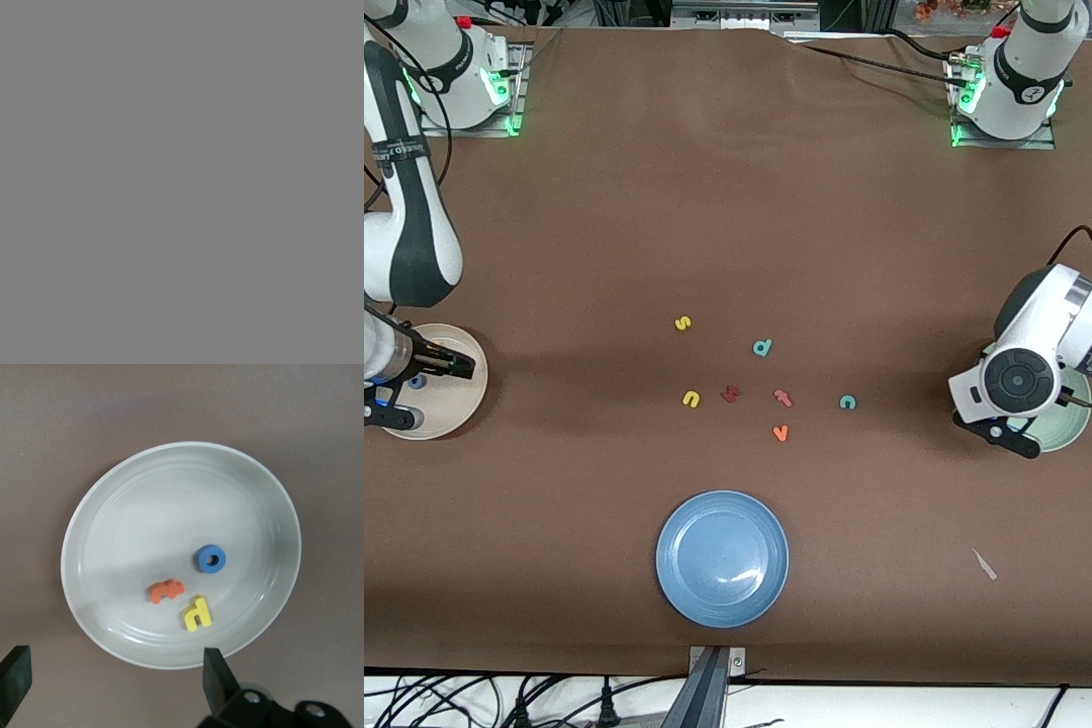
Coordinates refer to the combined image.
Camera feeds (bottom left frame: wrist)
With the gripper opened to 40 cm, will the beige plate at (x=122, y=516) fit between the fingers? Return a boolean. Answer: true
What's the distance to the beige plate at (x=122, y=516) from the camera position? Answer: approximately 0.239 m
